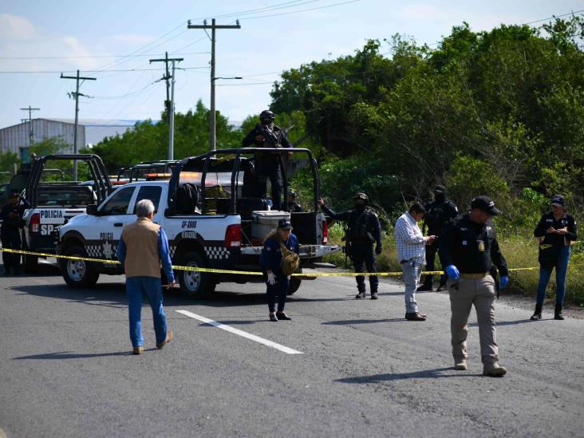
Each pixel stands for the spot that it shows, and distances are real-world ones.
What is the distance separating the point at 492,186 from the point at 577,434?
64.4ft

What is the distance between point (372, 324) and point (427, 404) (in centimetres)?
474

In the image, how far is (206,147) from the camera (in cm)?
7788

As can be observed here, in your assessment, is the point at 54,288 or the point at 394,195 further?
the point at 394,195

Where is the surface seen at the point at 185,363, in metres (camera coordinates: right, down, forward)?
(-1.11, 1.50, 9.05)

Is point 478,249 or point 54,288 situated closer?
point 478,249

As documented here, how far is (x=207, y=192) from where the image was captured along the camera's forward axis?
1644 cm

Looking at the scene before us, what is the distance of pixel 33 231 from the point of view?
1930cm

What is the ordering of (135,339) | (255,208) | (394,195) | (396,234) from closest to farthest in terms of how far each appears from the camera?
(135,339) < (396,234) < (255,208) < (394,195)

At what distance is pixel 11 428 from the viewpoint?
6.59m

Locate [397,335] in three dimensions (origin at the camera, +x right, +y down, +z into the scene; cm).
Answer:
(133, 146, 1095)

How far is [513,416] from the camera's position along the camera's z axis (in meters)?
6.81

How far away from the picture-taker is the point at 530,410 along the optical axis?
7004 mm

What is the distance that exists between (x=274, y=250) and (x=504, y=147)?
59.4 ft

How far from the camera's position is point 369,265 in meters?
15.0

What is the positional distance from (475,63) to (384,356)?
86.5ft

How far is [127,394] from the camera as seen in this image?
25.0ft

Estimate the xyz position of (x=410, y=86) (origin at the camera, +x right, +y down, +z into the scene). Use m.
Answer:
(4.56, -5.09, 33.50)

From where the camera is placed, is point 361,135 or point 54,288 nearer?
point 54,288

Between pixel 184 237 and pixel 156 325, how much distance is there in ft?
15.9

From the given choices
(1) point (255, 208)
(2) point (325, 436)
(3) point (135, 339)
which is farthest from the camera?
(1) point (255, 208)

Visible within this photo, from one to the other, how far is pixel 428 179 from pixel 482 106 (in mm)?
3576

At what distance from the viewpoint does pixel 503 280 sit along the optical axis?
29.1 ft
